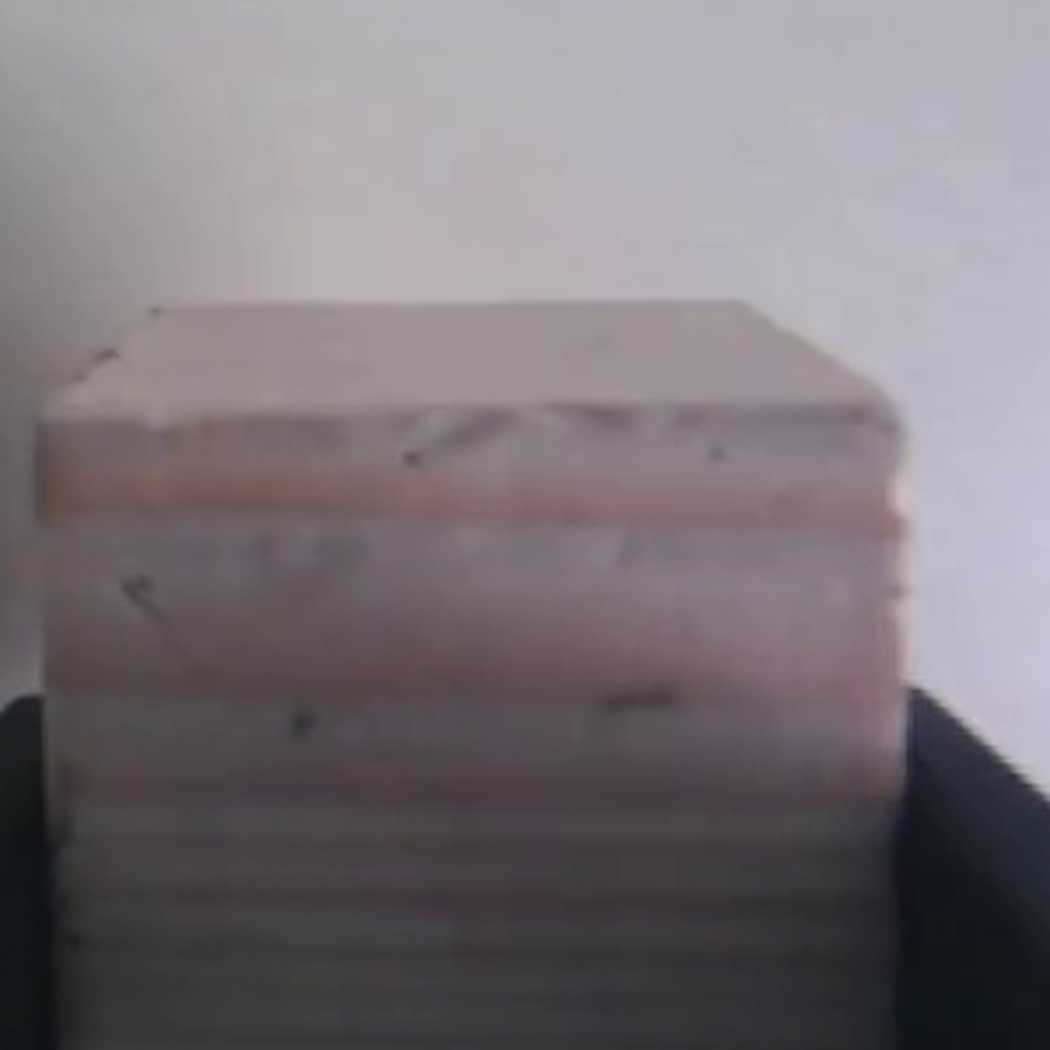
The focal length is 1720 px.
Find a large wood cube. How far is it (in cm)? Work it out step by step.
Pixel: (477, 673)
Edges: (54, 763), (901, 752)
Apparent size = √((901 - 54)² + (763 - 752)²) = 847 px
Actual size ≈ 4.5 cm
Depth = focal length · actual size / apparent size = 1720 · 4.5 / 847 = 9.1 cm
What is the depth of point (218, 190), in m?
0.165
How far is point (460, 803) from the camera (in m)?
0.092
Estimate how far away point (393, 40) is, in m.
0.170
